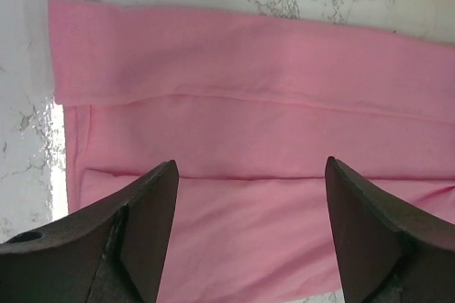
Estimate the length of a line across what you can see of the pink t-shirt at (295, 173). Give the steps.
True size ≈ 25.7 cm
Endpoints: (295, 20), (295, 298)
Size in pixels = 298 − 20 = 278 px
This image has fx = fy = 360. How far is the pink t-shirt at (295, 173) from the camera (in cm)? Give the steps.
Depth = focal length × true size ÷ size in pixels = 360 × 25.7 ÷ 278 = 33.3 cm
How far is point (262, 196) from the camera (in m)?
0.32
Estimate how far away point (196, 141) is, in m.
0.29
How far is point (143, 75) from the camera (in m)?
0.27
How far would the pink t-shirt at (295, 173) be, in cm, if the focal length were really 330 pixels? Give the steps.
Depth = focal length × true size ÷ size in pixels = 330 × 25.7 ÷ 278 = 30.5 cm
